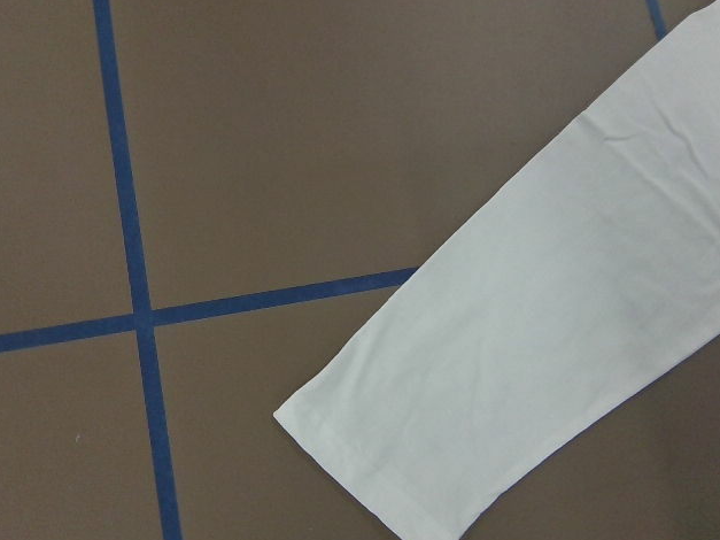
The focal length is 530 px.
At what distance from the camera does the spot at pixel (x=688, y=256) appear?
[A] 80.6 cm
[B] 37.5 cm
B
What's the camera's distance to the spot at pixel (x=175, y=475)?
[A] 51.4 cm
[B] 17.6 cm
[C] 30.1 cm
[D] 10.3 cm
C
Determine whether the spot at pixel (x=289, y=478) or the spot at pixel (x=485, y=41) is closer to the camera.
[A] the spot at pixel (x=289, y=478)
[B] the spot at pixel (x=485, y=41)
A
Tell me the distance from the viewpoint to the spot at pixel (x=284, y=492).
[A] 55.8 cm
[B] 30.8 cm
B
